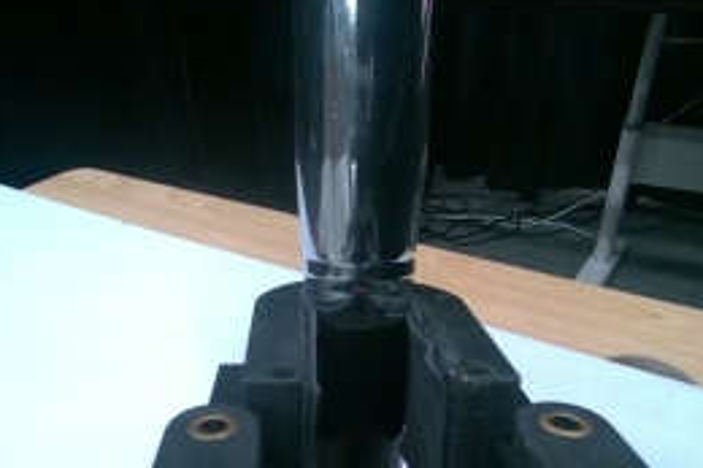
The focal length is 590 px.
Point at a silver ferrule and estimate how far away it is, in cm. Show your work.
Pixel: (363, 9)
Endpoints: (296, 140), (425, 140)
Size in pixels = 425 - 296 = 129 px
Physical size ≈ 1.8 cm
Distance = focal length × physical size / size in pixels = 590 × 1.8 / 129 = 8.2 cm
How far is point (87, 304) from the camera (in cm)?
35.0
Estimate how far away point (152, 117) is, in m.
1.40
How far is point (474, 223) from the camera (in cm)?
187.7
